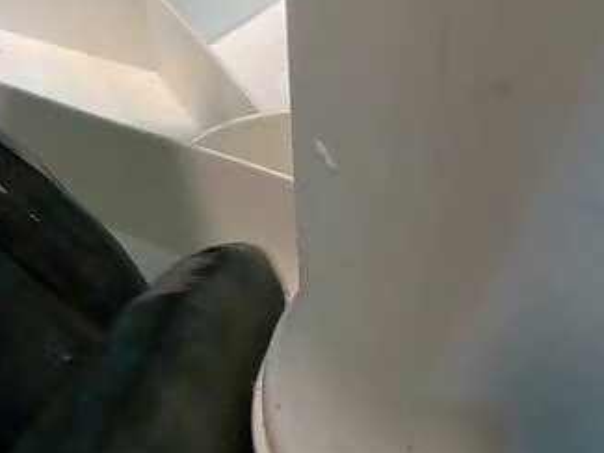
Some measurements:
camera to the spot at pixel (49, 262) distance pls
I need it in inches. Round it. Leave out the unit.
5
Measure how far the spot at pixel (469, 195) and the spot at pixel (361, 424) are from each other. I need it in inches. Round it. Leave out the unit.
1
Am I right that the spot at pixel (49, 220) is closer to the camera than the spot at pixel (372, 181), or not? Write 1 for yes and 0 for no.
0
